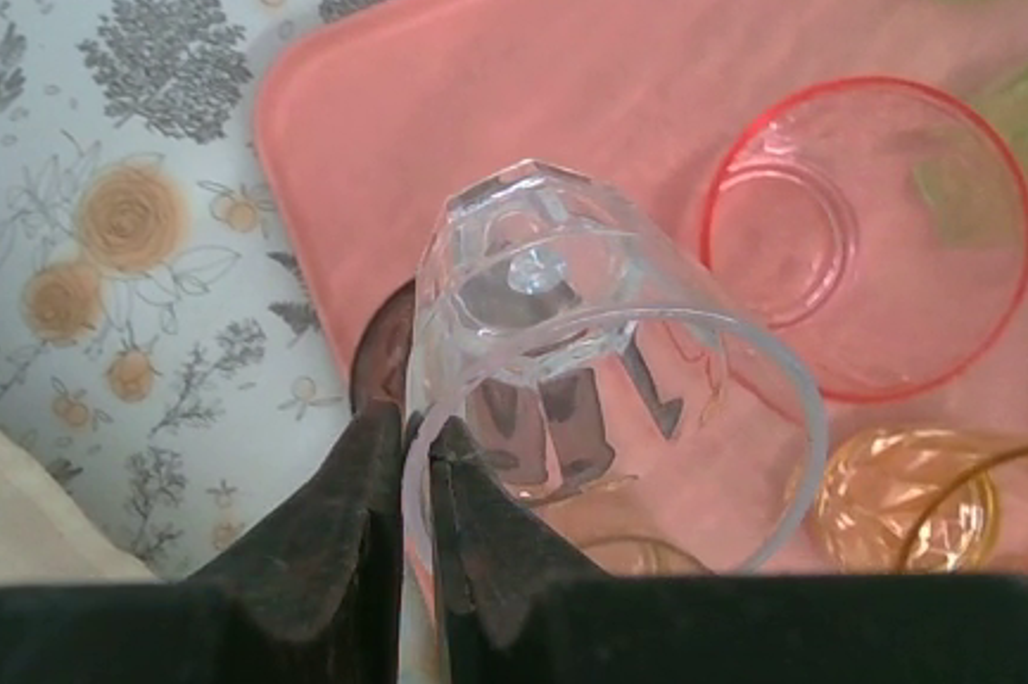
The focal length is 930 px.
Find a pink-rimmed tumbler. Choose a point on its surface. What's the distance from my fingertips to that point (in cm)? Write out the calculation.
Where the fingertips would meet: at (414, 428), depth ≈ 14.9 cm
Pink-rimmed tumbler: at (867, 238), depth ≈ 32.3 cm
Forward = object depth − fingertip depth = 32.3 − 14.9 = 17.4 cm
Right of the fingertips ≈ 16.0 cm
Down from the fingertips ≈ -4.4 cm
Distance = √(forward² + right² + down²) = √(17.4² + 16.0² + (-4.4)²) = 24.0 cm
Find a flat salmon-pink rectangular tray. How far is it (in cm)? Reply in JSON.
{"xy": [606, 48], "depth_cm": 32.6}
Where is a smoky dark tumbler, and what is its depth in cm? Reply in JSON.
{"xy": [376, 362], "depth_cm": 33.6}
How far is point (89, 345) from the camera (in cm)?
34.8
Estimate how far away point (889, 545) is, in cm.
32.1
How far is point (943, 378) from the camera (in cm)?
32.2
